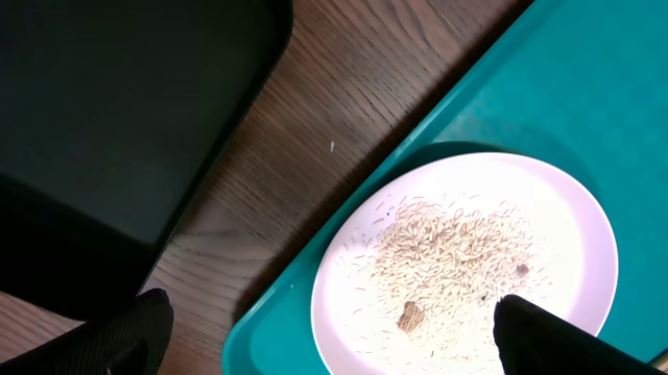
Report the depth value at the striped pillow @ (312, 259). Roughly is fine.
There isn't a striped pillow in this view.
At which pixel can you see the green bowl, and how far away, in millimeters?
This photo doesn't show any green bowl.
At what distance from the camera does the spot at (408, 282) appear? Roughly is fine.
210 millimeters.
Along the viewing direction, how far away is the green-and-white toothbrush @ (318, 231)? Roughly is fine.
The camera can't see the green-and-white toothbrush from here.
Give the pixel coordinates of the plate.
(471, 250)
